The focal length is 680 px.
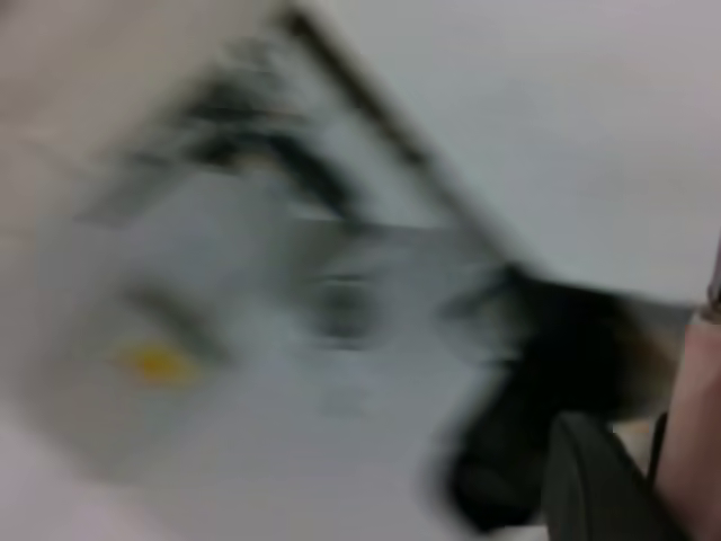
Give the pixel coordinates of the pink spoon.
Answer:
(695, 416)

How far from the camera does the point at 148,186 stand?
1.897 meters

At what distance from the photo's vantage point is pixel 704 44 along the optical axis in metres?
0.342

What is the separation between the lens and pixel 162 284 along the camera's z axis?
2.823m

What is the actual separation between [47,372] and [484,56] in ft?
8.862

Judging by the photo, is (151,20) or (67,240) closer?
(151,20)

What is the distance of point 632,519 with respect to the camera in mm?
87

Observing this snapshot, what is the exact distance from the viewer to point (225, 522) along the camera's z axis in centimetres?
285.5

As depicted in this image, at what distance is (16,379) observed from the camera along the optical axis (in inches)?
108.60

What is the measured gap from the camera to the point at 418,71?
60.0 centimetres

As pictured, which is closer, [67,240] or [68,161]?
[68,161]

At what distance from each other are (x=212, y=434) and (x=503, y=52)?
265.6 centimetres

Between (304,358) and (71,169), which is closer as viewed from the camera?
(71,169)

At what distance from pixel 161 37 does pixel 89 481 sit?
256.6 centimetres

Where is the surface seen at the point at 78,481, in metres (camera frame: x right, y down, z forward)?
(-1.128, 0.841, 2.827)

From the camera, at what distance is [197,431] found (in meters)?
2.902

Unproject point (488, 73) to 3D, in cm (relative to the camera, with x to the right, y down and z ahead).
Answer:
(10.0, -15.1, 51.3)

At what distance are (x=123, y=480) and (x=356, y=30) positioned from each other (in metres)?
2.644
